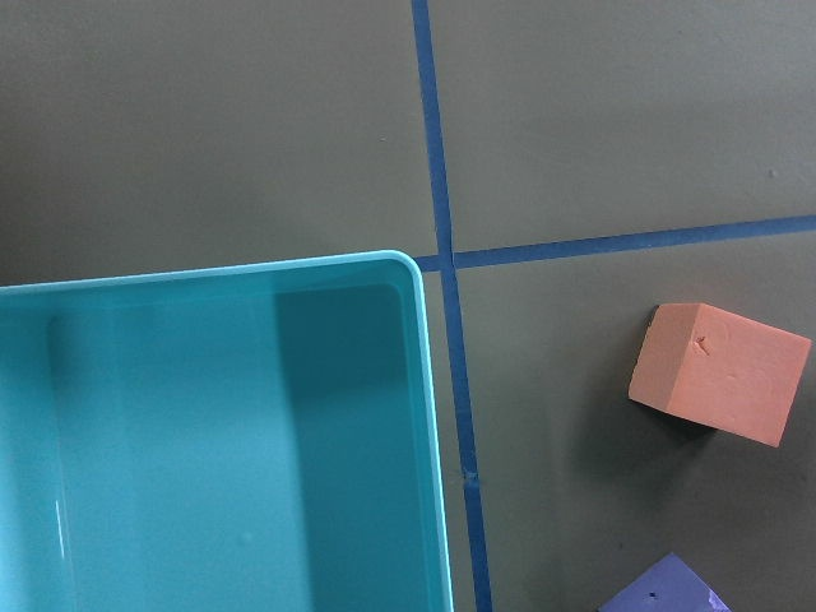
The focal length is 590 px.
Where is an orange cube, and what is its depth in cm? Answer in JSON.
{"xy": [723, 370], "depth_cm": 31.1}
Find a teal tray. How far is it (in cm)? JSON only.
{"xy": [219, 432], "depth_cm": 36.5}
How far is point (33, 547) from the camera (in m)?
0.357
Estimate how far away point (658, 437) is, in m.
0.369
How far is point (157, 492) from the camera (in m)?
0.365
